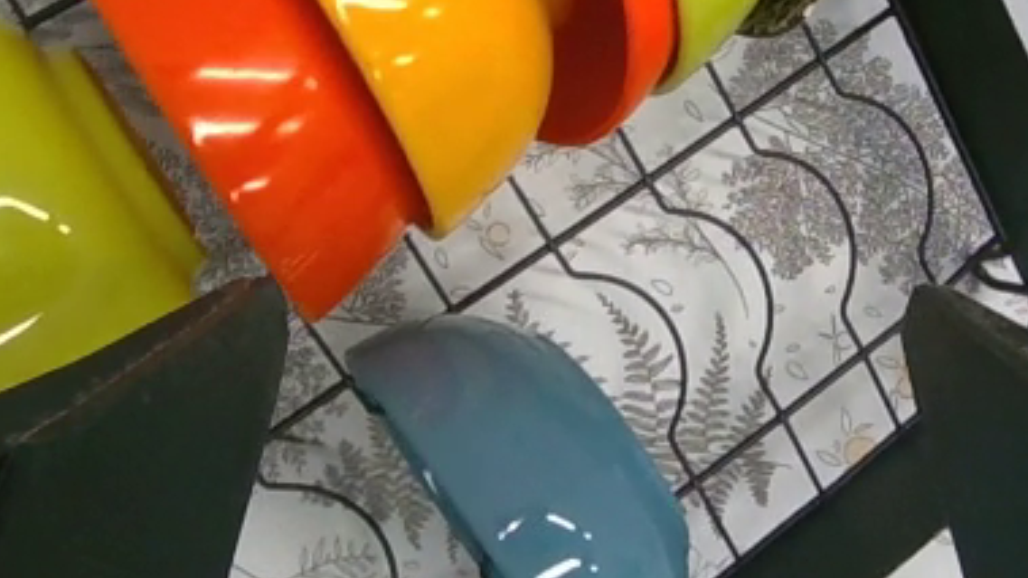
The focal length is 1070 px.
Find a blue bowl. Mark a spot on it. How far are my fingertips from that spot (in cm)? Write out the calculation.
Where the fingertips would meet: at (592, 310), depth ≈ 14.9 cm
Blue bowl: at (543, 497), depth ≈ 22.8 cm
Forward = object depth - fingertip depth = 22.8 - 14.9 = 7.9 cm
Right of the fingertips ≈ -1.1 cm
Down from the fingertips ≈ 5.0 cm
Distance = sqrt(forward^2 + right^2 + down^2) = sqrt(7.9^2 + (-1.1)^2 + 5.0^2) = 9.4 cm
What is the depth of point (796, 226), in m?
0.369
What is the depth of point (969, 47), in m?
0.329
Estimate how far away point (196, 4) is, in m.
0.202
